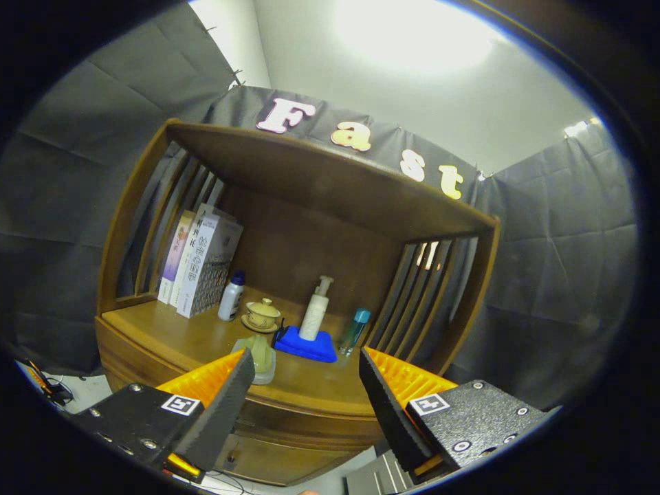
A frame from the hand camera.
Query: distance from the blue cloth at 306,347 to the spot at pixel 191,173? Answer in a sentence.
Result: The blue cloth at 306,347 and the spot at pixel 191,173 are 46.4 centimetres apart.
Query: Where along the depth axis is the spot at pixel 115,245, counting from the camera? Answer in a sentence.
Result: The camera sees the spot at pixel 115,245 at a depth of 21.8 centimetres.
Query: Is the small lidded teacup at a shallower depth than the spot at pixel 337,223?
Result: yes
Query: Looking at this photo, what's the depth of the spot at pixel 211,287? Answer in a sentence.
Result: The camera depth at the spot at pixel 211,287 is 45.1 centimetres.
Query: How far away from the viewer does the slim teal bottle sit? Answer in a sentence.
Result: The range from the camera to the slim teal bottle is 49.1 centimetres.
Query: Estimate the camera's range to the blue cap at 238,278. Answer in a sentence.
Result: The camera is separated from the blue cap at 238,278 by 44.8 centimetres.
